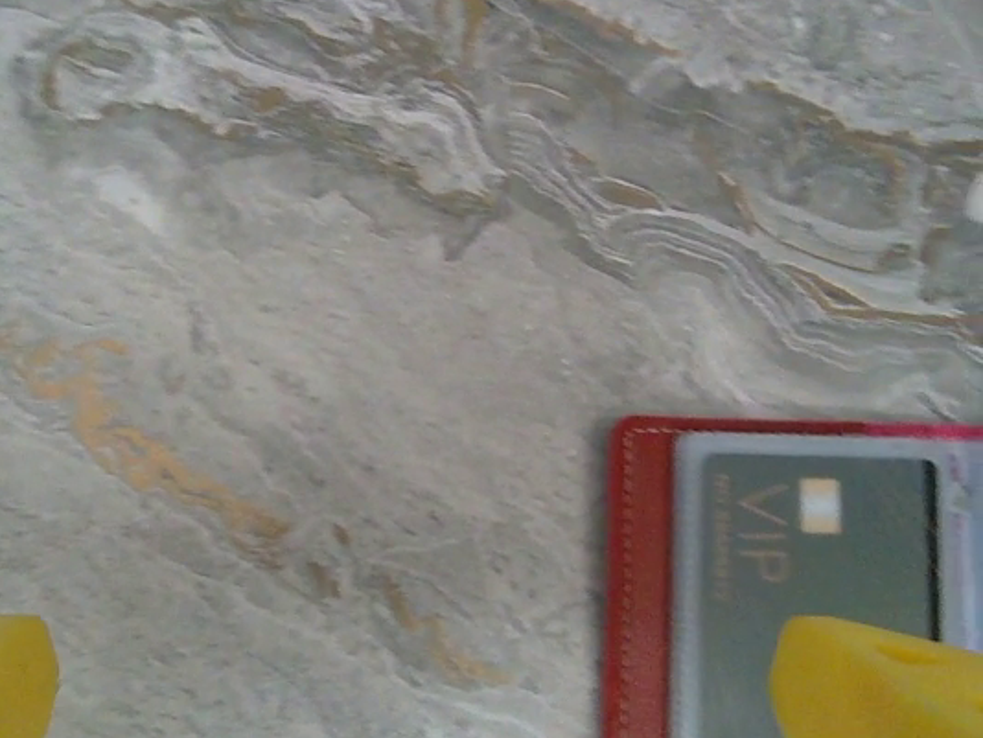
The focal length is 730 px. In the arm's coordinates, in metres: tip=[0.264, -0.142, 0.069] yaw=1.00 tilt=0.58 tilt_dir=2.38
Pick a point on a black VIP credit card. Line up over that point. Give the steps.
Black VIP credit card: pixel (796, 530)
Spot straight below the gripper: (380, 590)
Error right in the image ≈ 0.086 m
Error up in the image ≈ 0.011 m
Image right, in the arm's axes = (cos(yaw), sin(yaw)) = (cos(1.00), sin(1.00)) = (0.540, 0.841)
Image up, in the arm's axes = (-sin(yaw), cos(yaw)) = (-0.841, 0.540)
Move = error right × image right + error up × image up = 0.086 × (0.540, 0.841) + 0.011 × (-0.841, 0.540) = (0.037, 0.078) m
Target = tip + move = (0.264, -0.142) + (0.037, 0.078) = (0.301, -0.064) m
Distance to move = √(0.037² + 0.078²) = 0.086 m
Lined up before the move (within 0.02 m)? 0.086 ≥ 0.02, so no
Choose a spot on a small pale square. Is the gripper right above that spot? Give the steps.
Small pale square: pixel (818, 490)
Spot straight below the gripper: (380, 590)
Error right in the image ≈ 0.091 m
Error up in the image ≈ 0.019 m
Image right, in the arm's axes = (cos(yaw), sin(yaw)) = (cos(1.00), sin(1.00)) = (0.540, 0.841)
Image up, in the arm's axes = (-sin(yaw), cos(yaw)) = (-0.841, 0.540)
Move = error right × image right + error up × image up = 0.091 × (0.540, 0.841) + 0.019 × (-0.841, 0.540) = (0.033, 0.087) m
Target = tip + move = (0.264, -0.142) + (0.033, 0.087) = (0.297, -0.055) m
Distance to move = √(0.033² + 0.087²) = 0.093 m
Lined up (within 0.02 m)? 0.093 ≥ 0.02, so no
